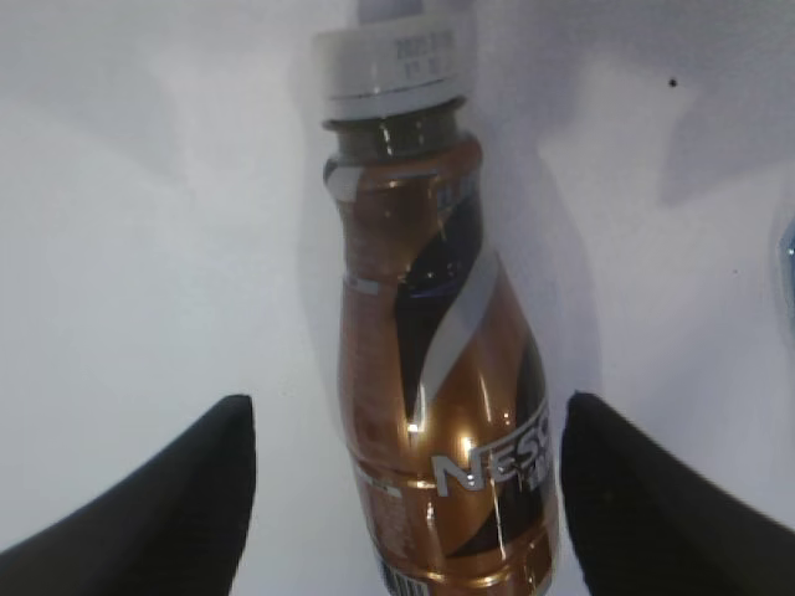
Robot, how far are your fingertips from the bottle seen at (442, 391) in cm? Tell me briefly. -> 2.4 centimeters in a straight line.
